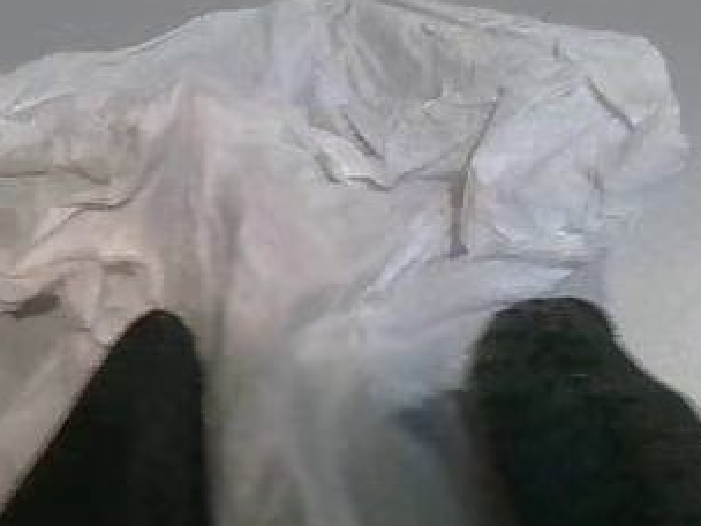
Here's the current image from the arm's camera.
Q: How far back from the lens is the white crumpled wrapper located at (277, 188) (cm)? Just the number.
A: 10.8
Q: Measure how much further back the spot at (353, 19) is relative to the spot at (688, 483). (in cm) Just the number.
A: 5.4
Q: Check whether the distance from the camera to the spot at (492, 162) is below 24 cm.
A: Yes.
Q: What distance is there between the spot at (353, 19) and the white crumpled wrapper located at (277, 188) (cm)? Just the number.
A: 2.9
